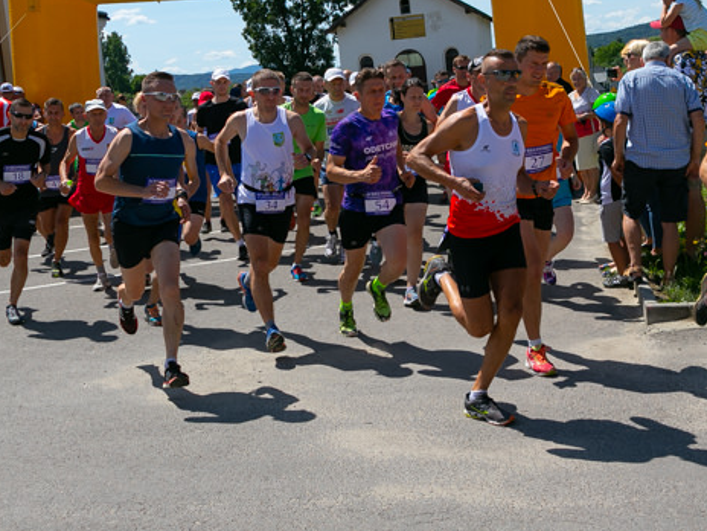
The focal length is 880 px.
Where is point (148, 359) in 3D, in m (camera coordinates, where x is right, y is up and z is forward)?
(-1.58, -0.72, 6.95)

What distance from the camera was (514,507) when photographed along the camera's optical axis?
4.03 m

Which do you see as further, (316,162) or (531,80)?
(316,162)

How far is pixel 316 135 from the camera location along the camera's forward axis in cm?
922

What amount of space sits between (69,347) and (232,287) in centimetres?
218

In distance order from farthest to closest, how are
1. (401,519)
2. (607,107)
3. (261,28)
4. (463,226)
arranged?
(261,28) → (607,107) → (463,226) → (401,519)

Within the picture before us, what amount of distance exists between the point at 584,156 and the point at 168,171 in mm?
6552

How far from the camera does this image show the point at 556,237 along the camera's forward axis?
7.56 metres

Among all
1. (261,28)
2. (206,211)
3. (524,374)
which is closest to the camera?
(524,374)

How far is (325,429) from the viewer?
17.0 feet

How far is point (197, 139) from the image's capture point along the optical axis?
33.0 ft

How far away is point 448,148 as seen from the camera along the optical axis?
4.94 metres

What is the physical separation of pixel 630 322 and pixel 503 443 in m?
2.56

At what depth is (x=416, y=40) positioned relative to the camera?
58.8 meters

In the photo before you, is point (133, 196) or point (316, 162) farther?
point (316, 162)

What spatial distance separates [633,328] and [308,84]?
383cm

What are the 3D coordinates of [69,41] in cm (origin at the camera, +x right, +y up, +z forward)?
(-495, 390, 1532)

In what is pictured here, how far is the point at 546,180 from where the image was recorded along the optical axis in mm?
5850

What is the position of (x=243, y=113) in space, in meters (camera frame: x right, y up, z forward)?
(-0.90, 1.24, 7.19)

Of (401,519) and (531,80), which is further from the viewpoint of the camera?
(531,80)

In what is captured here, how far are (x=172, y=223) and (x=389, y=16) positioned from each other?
2157 inches

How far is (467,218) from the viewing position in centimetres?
496

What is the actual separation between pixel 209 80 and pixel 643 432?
7716 millimetres
